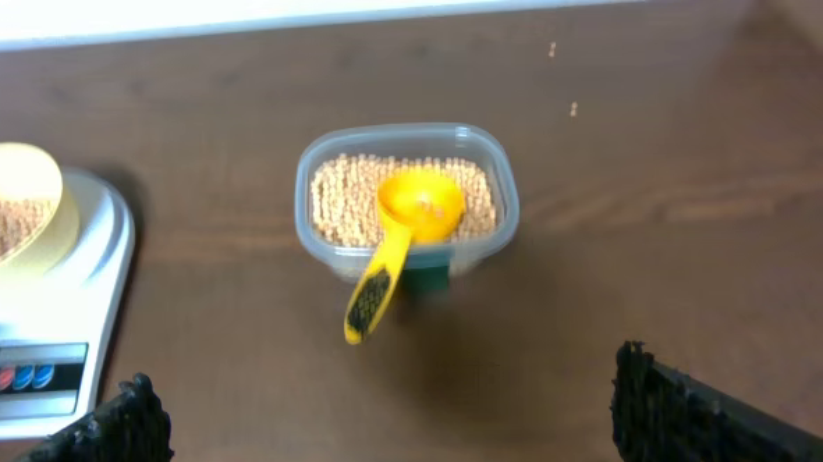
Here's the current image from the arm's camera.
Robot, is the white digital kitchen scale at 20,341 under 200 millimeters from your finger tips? Nope.
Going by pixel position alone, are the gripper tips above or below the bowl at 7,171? Below.
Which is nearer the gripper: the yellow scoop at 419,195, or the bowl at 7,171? The yellow scoop.
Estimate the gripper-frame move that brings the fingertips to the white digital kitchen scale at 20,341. 260 millimeters left, then 128 millimeters down, then 197 millimeters forward.
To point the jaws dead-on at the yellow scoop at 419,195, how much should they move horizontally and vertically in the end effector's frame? 34 millimeters right, then 35 millimeters down.
